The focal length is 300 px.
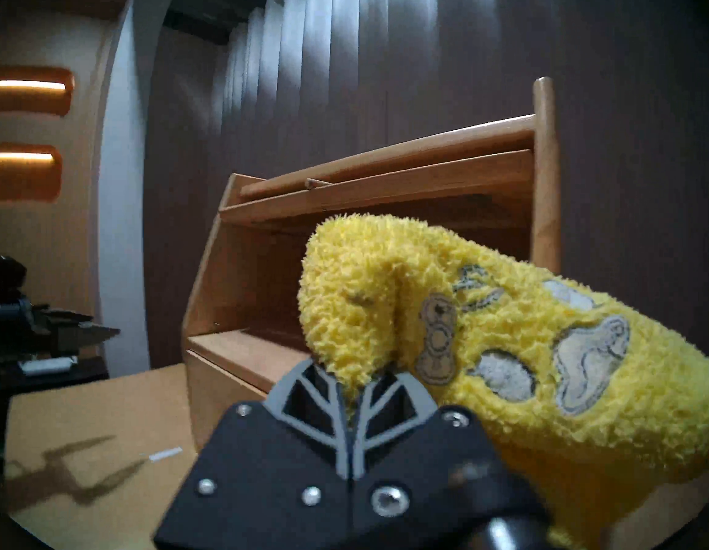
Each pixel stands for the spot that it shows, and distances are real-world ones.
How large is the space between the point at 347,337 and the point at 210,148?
103.87 inches

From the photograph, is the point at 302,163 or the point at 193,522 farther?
the point at 302,163

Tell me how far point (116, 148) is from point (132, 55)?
600 mm

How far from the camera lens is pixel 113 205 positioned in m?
1.463

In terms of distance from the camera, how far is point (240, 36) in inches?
80.78

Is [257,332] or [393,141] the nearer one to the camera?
[257,332]

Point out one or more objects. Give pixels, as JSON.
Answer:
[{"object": "towel", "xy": [513, 350]}]

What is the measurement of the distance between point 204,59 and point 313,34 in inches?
56.26

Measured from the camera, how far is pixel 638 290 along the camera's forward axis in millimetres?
695

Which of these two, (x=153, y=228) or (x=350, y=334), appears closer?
(x=350, y=334)

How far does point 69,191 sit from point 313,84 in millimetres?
1623

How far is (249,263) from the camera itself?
43.7 centimetres

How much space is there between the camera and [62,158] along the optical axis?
4.797ft

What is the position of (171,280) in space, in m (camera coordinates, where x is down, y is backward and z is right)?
(0.042, -2.160, -1.394)

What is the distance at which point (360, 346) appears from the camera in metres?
0.100

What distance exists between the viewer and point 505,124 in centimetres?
21.0

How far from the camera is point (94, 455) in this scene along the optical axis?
1.096ft

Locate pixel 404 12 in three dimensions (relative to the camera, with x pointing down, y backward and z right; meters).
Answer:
(-1.141, -1.130, 0.220)
